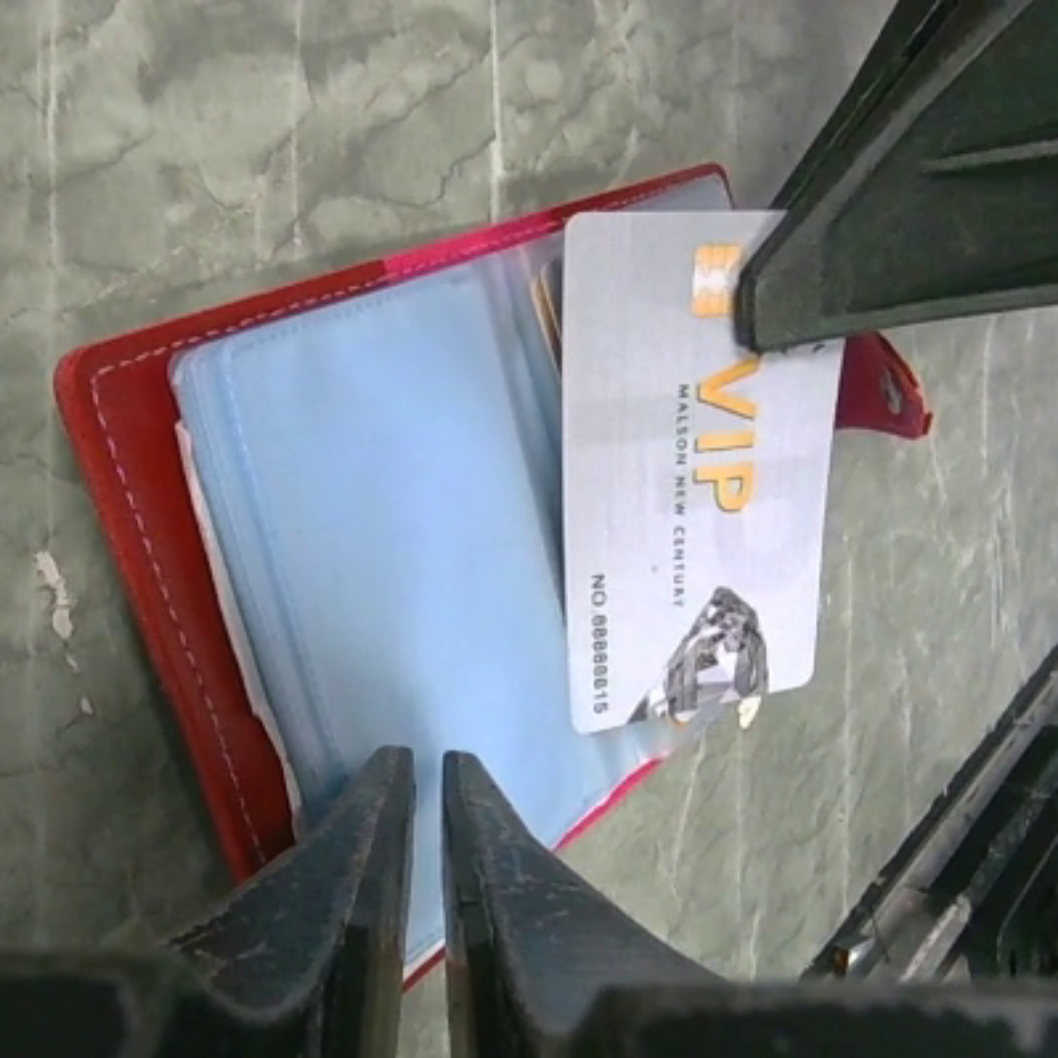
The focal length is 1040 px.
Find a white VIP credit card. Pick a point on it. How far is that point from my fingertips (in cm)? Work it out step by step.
Where the fingertips would meet: pixel (440, 774), depth ≈ 14.9 cm
White VIP credit card: pixel (696, 438), depth ≈ 17.8 cm
Forward = object depth - fingertip depth = 17.8 - 14.9 = 2.9 cm
Right of the fingertips ≈ 4.4 cm
Down from the fingertips ≈ -5.4 cm
Distance = √(forward² + right² + down²) = √(2.9² + 4.4² + (-5.4)²) = 7.5 cm
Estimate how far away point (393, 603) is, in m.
0.15
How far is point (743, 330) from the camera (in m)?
0.17
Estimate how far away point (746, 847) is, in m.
0.23
